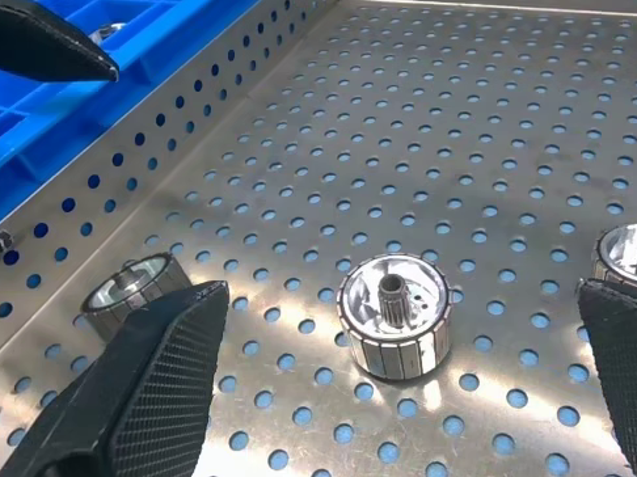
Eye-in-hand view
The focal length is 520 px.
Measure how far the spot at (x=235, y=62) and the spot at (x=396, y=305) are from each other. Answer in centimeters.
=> about 21.4 centimeters
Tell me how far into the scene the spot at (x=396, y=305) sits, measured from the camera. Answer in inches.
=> about 6.8 inches
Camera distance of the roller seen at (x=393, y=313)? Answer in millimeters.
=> about 174 millimeters
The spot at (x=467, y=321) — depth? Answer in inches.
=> about 7.8 inches
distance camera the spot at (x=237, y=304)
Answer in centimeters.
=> about 22.3 centimeters
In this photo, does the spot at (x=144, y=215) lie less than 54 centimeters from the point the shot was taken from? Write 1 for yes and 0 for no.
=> 1
